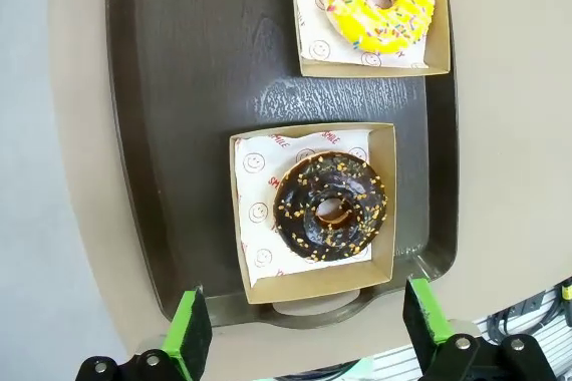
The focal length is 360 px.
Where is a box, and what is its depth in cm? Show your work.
Pixel: (386, 231)
Edges: (310, 125), (324, 296)
Span in the image = sqrt((324 - 310)^2 + (296 - 125)^2) = 172 px
Actual span: about 14.7 cm
Distance = focal length * actual span / span in the image = 360 * 14.7 / 172 = 30.8 cm
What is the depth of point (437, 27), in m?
0.290
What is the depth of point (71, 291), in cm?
28.8
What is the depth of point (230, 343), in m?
0.337
